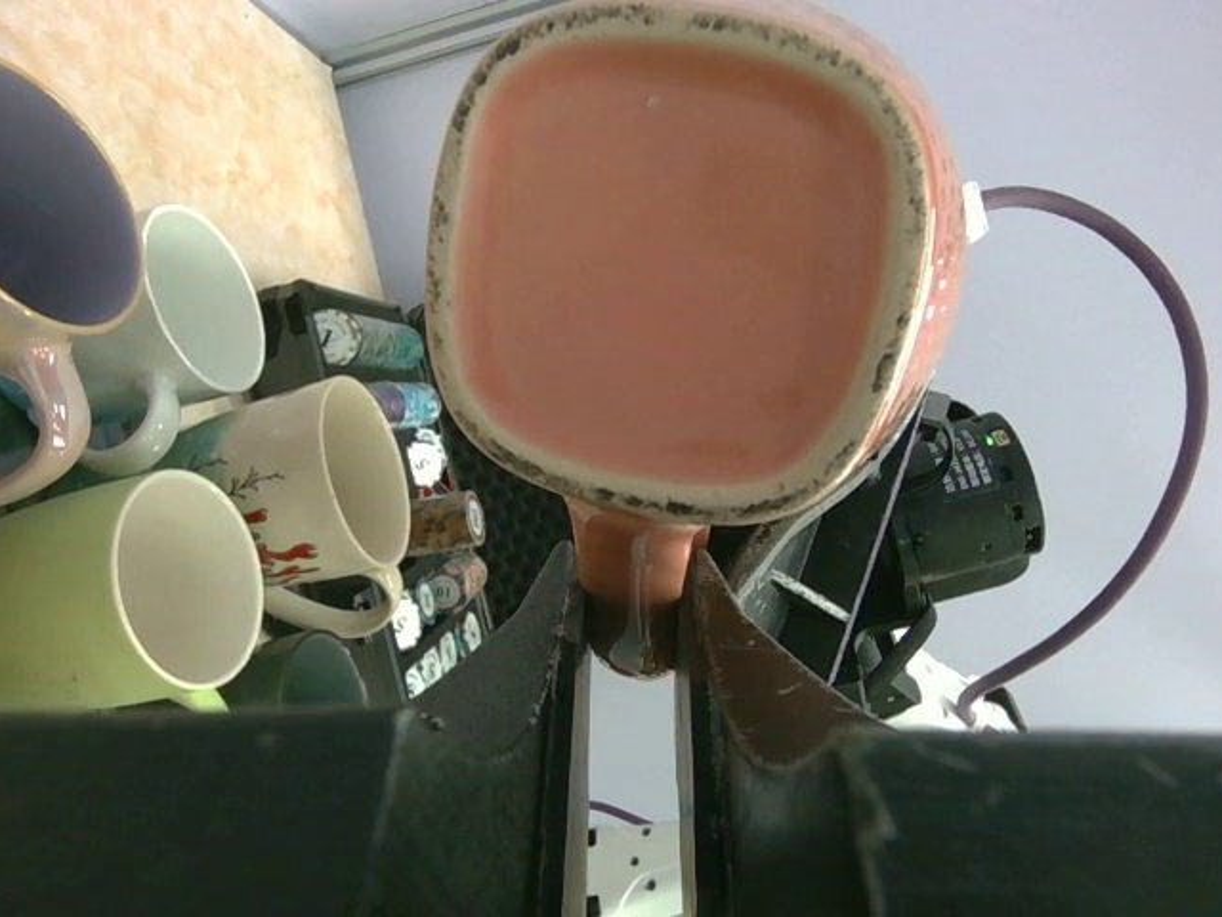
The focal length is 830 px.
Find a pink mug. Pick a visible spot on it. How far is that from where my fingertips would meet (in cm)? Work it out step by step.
Where the fingertips would meet: pixel (636, 566), depth ≈ 14.9 cm
Pink mug: pixel (697, 249), depth ≈ 9.0 cm
Ahead = object depth - fingertip depth = 9.0 - 14.9 = -5.9 cm
Right of the fingertips ≈ 0.7 cm
Down from the fingertips ≈ -4.2 cm
Straight-line distance = √(ahead² + right² + down²) = √((-5.9)² + 0.7² + (-4.2)²) = 7.3 cm
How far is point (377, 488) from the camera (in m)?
0.417
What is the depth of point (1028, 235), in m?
0.816
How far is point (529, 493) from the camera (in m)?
0.818
